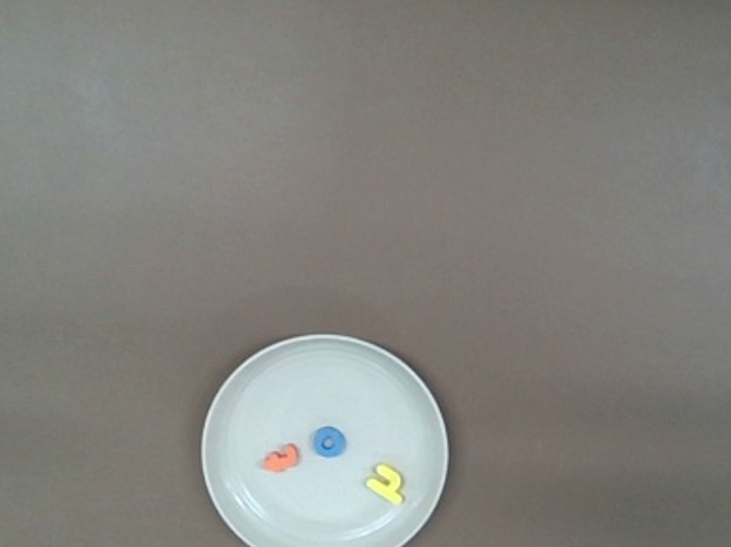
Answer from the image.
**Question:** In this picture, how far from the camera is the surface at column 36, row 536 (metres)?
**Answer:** Estimated at 0.620m.

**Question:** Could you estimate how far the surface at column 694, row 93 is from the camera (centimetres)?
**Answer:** Around 56.9cm.

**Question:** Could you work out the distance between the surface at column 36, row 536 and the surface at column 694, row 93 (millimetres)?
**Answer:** Close to 658mm.

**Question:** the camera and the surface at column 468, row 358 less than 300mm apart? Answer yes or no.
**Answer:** no

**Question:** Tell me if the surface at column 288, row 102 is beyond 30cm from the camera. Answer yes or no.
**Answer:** yes

